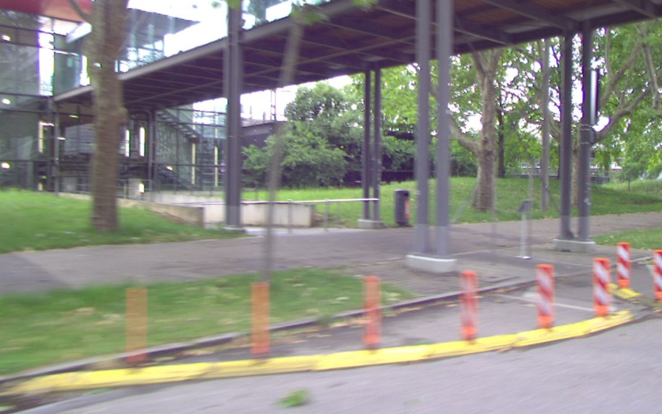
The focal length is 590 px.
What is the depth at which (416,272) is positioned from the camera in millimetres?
10088

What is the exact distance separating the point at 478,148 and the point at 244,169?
23.7 meters

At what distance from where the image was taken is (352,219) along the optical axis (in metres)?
20.1

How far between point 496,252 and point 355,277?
501cm

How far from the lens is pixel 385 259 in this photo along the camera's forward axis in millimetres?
11498

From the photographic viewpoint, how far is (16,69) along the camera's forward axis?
2769 centimetres

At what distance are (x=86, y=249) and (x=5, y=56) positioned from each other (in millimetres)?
22012

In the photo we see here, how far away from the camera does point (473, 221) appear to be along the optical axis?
20.0m

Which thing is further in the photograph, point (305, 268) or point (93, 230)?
point (93, 230)

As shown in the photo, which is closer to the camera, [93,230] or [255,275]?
[255,275]

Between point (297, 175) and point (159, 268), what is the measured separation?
2726cm

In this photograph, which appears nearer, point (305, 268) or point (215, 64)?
point (305, 268)

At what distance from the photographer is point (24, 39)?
2919cm

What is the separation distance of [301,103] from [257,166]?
209 inches

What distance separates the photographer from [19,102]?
29.3m

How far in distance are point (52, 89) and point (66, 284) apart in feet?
79.2

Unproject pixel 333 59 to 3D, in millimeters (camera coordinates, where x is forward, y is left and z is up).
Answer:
(17409, -80, 4199)

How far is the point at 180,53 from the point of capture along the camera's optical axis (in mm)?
17780

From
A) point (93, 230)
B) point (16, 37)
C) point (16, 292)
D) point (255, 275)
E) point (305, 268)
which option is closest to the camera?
point (16, 292)

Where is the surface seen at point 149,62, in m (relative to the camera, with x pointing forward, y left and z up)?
(19.48, 6.00, 4.60)

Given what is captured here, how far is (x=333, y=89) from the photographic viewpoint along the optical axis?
133 feet

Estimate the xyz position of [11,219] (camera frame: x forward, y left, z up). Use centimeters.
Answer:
(1363, 729, -26)

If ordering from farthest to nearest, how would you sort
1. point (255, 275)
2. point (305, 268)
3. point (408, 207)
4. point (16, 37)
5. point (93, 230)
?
point (16, 37) → point (408, 207) → point (93, 230) → point (305, 268) → point (255, 275)
